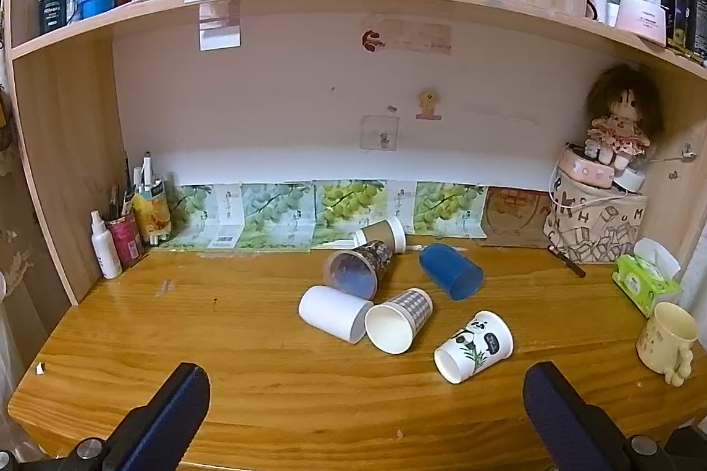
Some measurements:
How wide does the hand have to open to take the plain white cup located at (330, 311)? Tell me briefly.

58 mm or so.

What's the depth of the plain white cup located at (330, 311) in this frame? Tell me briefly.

Approximately 494 mm.

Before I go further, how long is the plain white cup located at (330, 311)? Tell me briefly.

Approximately 93 mm.

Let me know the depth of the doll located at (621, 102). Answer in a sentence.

Its depth is about 574 mm.

